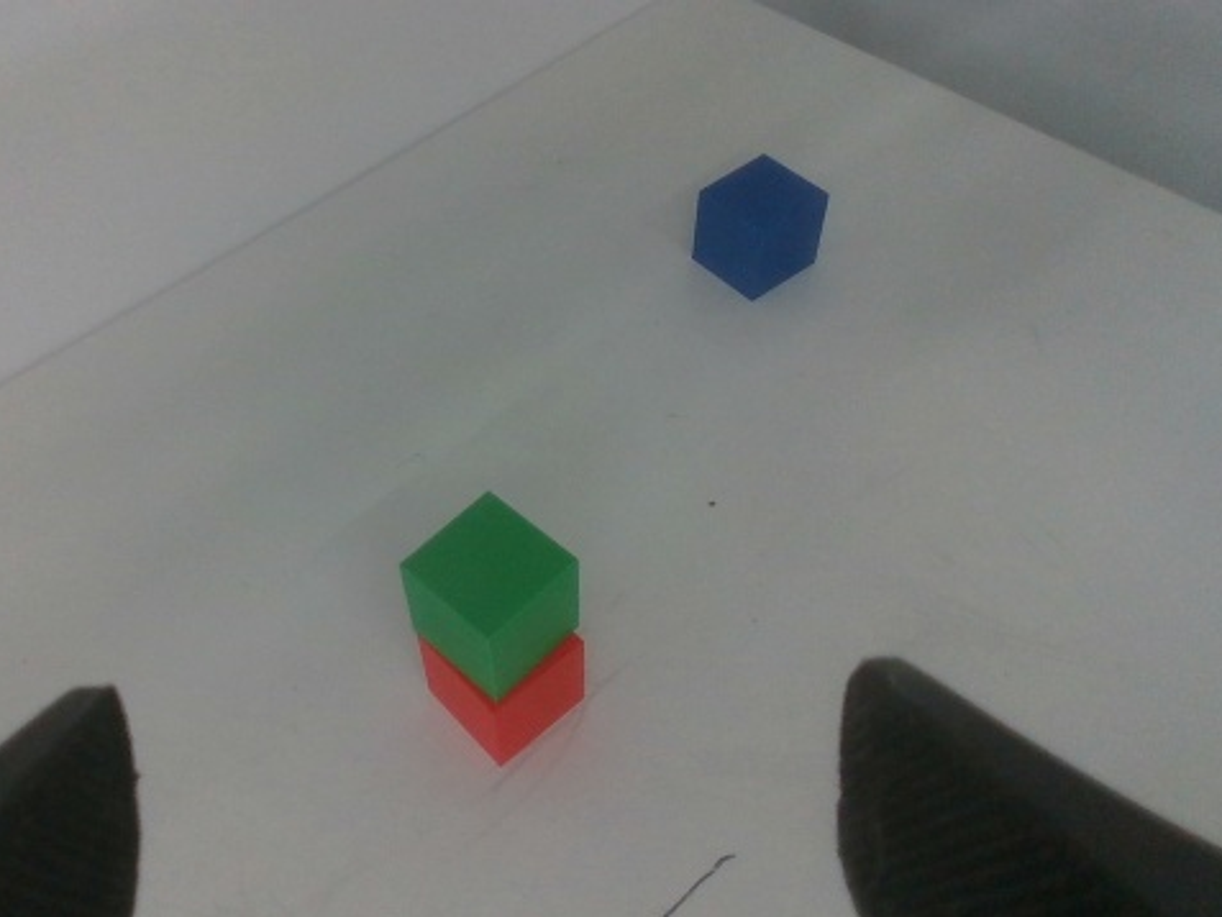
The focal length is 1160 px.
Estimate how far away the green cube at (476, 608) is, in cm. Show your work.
Real size: about 6.7 cm
Opposite edges: (437, 648), (549, 536)
Apparent size = sqrt((549 - 437)^2 + (648 - 536)^2) = 158 px
Depth = focal length * real size / apparent size = 1160 * 6.7 / 158 = 49.2 cm
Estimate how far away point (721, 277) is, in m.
0.708
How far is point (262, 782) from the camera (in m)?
0.523
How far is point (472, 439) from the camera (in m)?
0.655
